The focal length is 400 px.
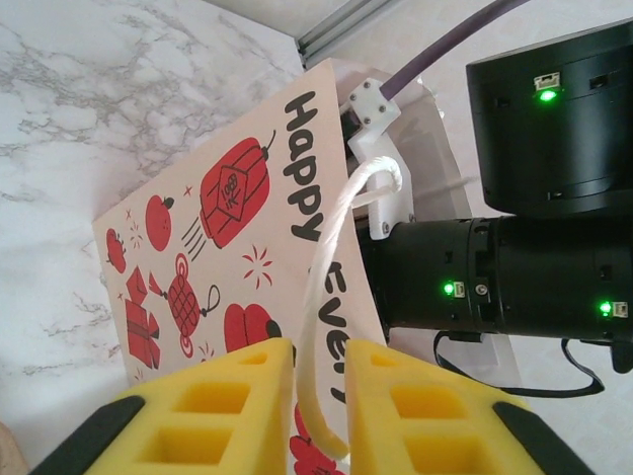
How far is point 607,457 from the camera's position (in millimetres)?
550

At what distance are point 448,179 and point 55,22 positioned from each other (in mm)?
372

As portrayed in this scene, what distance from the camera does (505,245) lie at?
0.546 ft

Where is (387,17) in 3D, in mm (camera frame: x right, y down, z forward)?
(118, -365, 653)

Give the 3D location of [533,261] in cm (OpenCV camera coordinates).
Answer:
(8.8, 1.0, 15.9)

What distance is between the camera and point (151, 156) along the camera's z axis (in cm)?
39.7

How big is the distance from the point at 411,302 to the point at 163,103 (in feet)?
1.193

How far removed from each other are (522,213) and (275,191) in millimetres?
105

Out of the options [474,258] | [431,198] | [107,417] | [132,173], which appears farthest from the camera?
[132,173]

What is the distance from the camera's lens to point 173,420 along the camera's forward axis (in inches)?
2.30

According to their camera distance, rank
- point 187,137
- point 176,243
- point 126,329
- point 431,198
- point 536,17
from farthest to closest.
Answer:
point 536,17, point 187,137, point 126,329, point 431,198, point 176,243

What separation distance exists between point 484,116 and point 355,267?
0.075 meters

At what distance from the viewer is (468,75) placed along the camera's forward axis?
148 millimetres

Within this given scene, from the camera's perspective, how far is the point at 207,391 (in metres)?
0.071

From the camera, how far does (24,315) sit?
0.923 ft

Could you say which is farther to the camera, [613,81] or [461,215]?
[461,215]

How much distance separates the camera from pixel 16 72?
319 mm

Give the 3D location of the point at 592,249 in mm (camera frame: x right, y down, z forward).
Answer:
(105, 5, 148)

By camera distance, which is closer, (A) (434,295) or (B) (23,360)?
(A) (434,295)

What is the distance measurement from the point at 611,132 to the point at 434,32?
565mm

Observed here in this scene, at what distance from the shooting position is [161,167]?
0.403 meters

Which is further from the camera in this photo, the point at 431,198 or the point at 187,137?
the point at 187,137

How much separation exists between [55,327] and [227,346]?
16.5 cm
